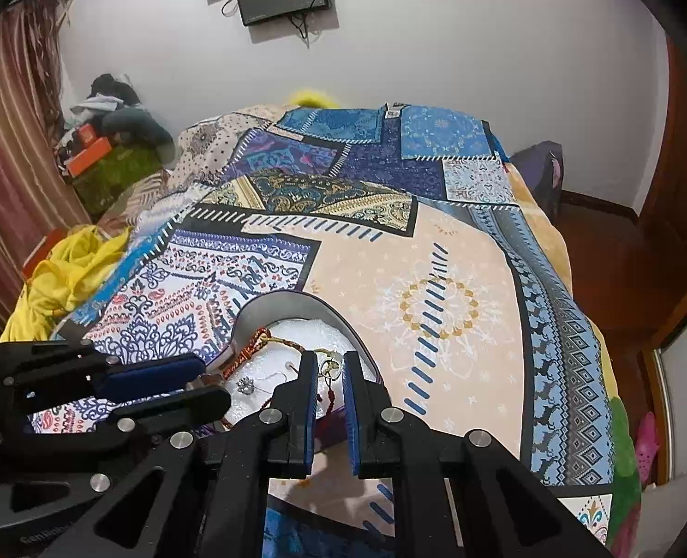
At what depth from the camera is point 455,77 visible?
37.84 inches

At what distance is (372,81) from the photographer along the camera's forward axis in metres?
1.061

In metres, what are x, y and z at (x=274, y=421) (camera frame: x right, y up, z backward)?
(-0.019, -0.040, -0.071)

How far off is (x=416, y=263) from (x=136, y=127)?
5.650 ft

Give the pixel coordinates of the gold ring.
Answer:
(328, 365)

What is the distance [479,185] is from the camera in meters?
0.437

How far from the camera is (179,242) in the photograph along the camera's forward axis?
10.51 inches

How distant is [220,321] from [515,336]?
21.1 cm

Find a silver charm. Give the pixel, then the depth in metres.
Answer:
(244, 386), 0.144 metres

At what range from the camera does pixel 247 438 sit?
0.209 ft

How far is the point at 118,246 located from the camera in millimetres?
504

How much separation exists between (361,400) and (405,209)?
0.727ft

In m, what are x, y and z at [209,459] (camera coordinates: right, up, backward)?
(-0.035, -0.048, -0.058)

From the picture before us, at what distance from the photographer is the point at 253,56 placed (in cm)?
100.0

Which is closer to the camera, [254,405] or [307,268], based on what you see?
[254,405]

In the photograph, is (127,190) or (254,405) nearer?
(254,405)

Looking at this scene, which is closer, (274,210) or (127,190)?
(274,210)

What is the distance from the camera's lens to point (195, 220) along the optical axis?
27.8 centimetres

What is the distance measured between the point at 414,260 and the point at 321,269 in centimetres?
7.5
